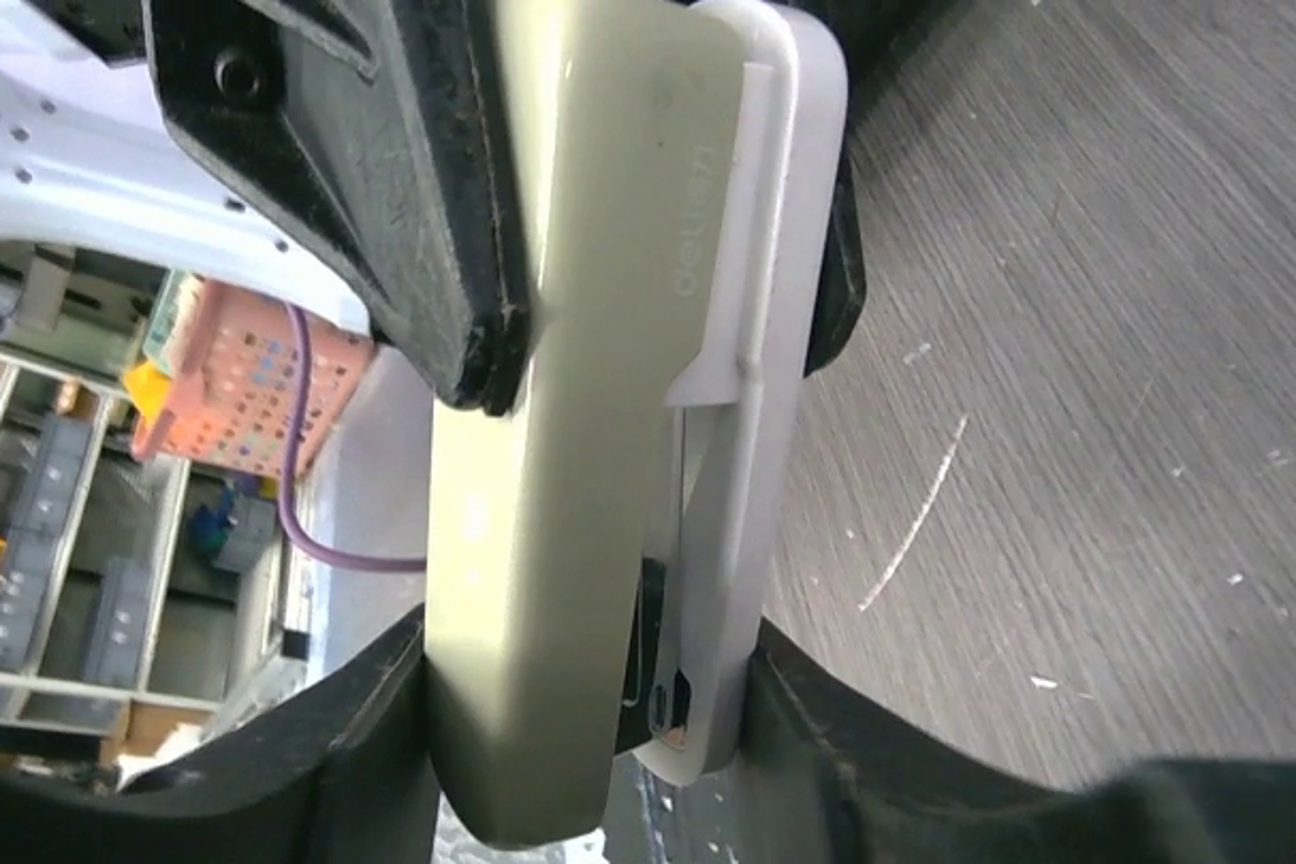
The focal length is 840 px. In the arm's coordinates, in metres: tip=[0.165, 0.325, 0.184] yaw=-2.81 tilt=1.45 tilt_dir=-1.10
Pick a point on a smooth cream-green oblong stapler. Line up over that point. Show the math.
Smooth cream-green oblong stapler: pixel (677, 131)
Going straight down, the gripper lands at: (1044, 762)
Gap right in the picture ≈ 0.073 m (measured in the arm's xy plane; from this camera angle, the point appears left of the landing spot)
Gap up in the picture ≈ 0.013 m
Picture right, in the arm's axes = (cos(yaw), sin(yaw)) = (cos(-2.81), sin(-2.81)) = (-0.946, -0.326)
Picture up, in the arm's axes = (-sin(yaw), cos(yaw)) = (0.326, -0.946)
Move = gap right · picture right + gap up · picture up = 0.073 · (-0.946, -0.326) + 0.013 · (0.326, -0.946) = (-0.065, -0.036) m
Goal = tip + move = (0.165, 0.325) + (-0.065, -0.036) = (0.100, 0.289) m
Length of the move = √((-0.065)² + (-0.036)²) = 0.074 m
Lined up before moving (within 0.02 m)? 0.074 ≥ 0.02, so no
